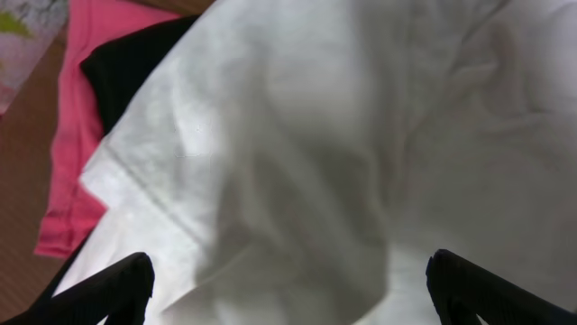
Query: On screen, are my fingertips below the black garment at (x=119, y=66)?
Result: Yes.
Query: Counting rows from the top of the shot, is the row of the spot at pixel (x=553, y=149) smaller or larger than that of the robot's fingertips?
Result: The row number is smaller for the spot at pixel (x=553, y=149).
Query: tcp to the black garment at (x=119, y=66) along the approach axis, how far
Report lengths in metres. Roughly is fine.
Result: About 0.13 m, forward only.
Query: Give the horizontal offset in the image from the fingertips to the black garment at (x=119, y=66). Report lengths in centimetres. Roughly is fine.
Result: It's 11 cm left.
